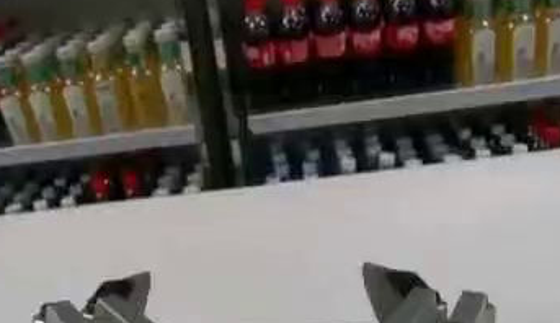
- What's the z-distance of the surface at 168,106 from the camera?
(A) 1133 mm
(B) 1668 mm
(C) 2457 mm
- (A)
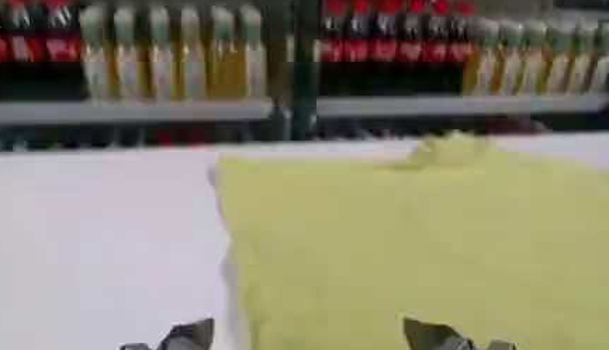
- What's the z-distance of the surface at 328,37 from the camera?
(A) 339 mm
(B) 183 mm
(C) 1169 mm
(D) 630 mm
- (C)
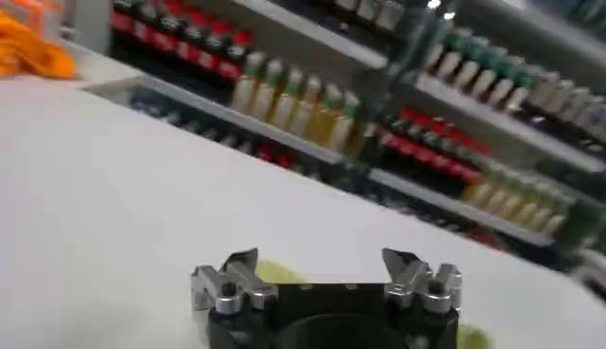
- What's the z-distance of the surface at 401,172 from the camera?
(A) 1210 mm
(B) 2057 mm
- (A)
